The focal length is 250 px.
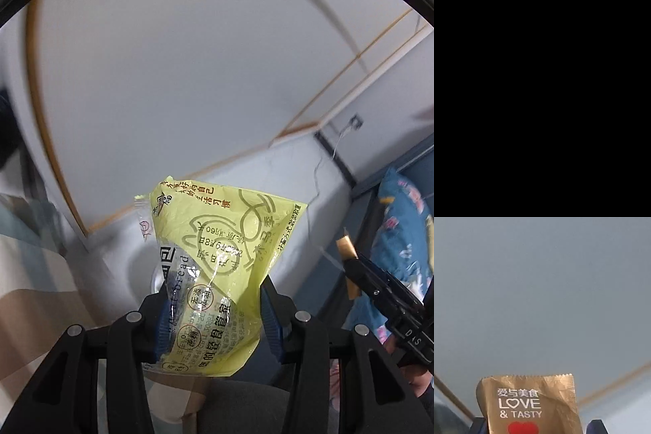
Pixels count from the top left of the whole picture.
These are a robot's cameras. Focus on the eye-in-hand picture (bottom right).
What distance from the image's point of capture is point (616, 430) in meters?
0.604

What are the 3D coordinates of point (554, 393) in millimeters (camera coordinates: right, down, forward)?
(6, 34, 124)

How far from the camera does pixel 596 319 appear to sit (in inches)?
18.03

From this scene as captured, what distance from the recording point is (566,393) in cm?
12.4

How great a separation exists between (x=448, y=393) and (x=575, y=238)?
35.3 centimetres

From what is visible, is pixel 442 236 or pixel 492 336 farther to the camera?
pixel 492 336

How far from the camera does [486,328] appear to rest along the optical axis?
1.306 feet

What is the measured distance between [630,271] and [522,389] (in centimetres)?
36.7

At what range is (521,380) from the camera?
129 mm

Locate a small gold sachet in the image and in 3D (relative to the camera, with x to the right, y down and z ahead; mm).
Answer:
(533, 432), at (-4, 50, 111)

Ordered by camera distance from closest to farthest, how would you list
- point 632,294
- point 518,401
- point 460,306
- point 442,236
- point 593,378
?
point 518,401, point 442,236, point 460,306, point 632,294, point 593,378

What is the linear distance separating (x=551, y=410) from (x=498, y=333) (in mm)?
303

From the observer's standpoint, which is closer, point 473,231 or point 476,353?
point 473,231

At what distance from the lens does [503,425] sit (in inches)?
4.43

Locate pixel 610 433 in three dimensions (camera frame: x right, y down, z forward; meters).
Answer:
(0.182, 0.278, 0.605)

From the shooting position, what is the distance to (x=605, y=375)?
21.86 inches

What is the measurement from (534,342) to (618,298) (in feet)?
0.562

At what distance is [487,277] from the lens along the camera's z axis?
35.4 centimetres
